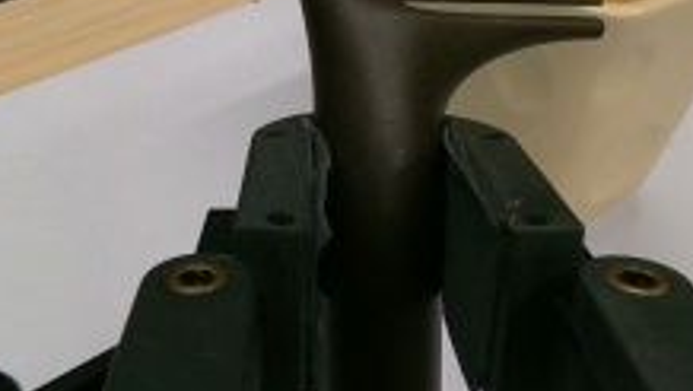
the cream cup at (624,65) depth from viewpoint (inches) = 7
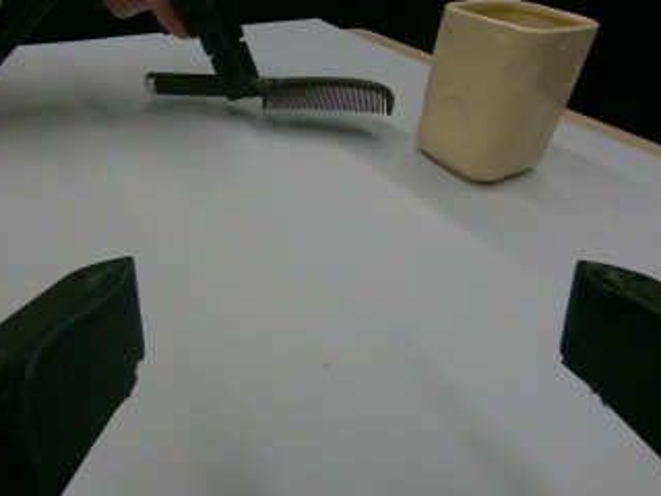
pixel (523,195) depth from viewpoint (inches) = 13
